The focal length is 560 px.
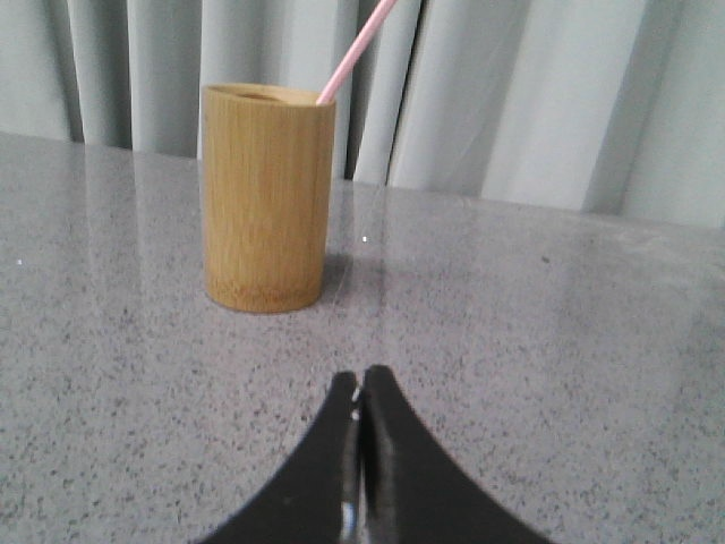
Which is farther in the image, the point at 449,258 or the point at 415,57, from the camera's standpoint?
the point at 415,57

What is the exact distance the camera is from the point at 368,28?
0.33 metres

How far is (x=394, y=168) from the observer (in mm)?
683

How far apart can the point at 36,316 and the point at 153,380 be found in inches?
3.77

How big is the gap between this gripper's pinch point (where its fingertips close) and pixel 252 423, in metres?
0.15

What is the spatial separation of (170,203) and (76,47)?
28.9cm

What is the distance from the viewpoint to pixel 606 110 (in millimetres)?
618

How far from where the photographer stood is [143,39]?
666mm

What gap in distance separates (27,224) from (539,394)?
39.7 centimetres

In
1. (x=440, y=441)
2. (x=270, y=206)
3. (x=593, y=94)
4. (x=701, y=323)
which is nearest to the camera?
(x=440, y=441)

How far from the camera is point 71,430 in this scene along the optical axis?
23.8 centimetres

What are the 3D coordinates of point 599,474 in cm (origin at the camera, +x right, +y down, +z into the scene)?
(10.6, 9.5, 24.9)

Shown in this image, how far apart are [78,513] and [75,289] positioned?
0.19m

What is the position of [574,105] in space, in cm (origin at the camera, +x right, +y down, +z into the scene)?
(24.3, -17.2, 63.2)

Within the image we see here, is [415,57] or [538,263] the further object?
[415,57]

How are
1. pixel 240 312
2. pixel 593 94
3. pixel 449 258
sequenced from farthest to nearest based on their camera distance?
pixel 593 94 > pixel 449 258 > pixel 240 312

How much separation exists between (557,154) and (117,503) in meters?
0.59

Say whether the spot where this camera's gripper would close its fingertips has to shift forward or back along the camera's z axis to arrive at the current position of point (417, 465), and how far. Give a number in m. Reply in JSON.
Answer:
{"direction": "back", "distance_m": 0.039}

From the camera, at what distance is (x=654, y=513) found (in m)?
0.23

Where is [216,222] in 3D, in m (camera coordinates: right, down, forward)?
(-0.085, -0.022, 0.334)

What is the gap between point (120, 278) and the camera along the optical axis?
1.230 ft

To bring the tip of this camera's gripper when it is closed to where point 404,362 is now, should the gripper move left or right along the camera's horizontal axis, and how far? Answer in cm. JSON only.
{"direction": "right", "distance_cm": 2.3}

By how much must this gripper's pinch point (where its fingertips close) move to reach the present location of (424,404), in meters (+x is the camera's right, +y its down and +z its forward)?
(0.030, 0.041, 0.166)

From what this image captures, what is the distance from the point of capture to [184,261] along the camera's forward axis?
1.350 feet

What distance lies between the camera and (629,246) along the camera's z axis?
56.1 cm

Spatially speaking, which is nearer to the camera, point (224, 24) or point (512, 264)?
point (512, 264)

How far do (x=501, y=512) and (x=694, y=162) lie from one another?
713mm
